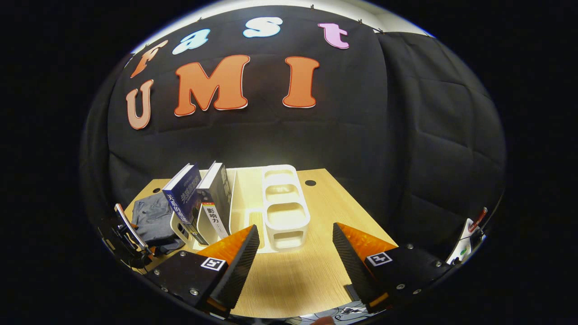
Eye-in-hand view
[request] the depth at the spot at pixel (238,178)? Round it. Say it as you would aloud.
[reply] forty-two centimetres
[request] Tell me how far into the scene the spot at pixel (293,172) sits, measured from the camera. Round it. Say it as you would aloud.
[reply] forty-two centimetres
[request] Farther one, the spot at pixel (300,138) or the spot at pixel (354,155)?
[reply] the spot at pixel (354,155)
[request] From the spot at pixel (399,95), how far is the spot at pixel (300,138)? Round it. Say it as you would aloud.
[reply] sixty-one centimetres
